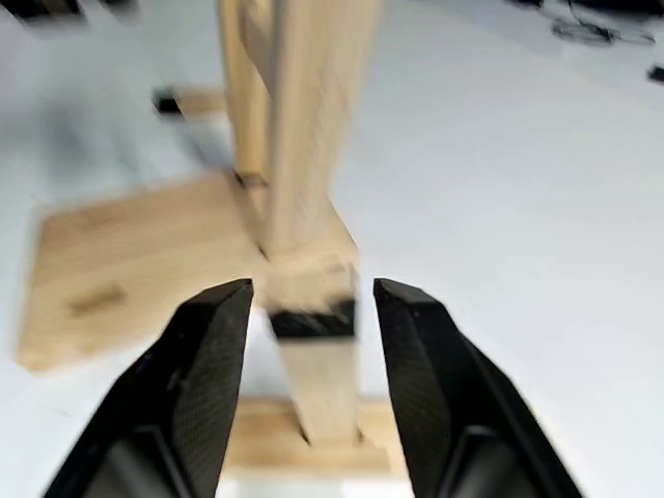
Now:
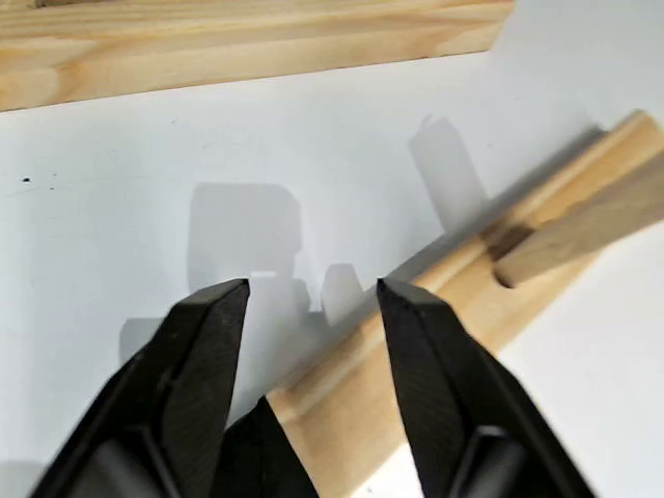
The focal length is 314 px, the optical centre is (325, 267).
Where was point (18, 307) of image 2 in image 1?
out of view
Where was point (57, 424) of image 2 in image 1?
out of view
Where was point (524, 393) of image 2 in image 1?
on the gripper
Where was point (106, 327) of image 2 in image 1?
out of view
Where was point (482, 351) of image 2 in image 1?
on the gripper
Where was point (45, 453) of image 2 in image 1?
out of view
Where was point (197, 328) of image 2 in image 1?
on the gripper
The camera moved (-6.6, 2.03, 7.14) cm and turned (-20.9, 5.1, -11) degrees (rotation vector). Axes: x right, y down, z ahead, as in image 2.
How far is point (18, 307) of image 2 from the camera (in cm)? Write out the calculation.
Match in image 1: out of view, so can't triangulate
Depth ≈ 11.0 cm
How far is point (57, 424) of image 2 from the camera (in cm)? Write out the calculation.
Match in image 1: out of view, so can't triangulate
Depth ≈ 10.2 cm
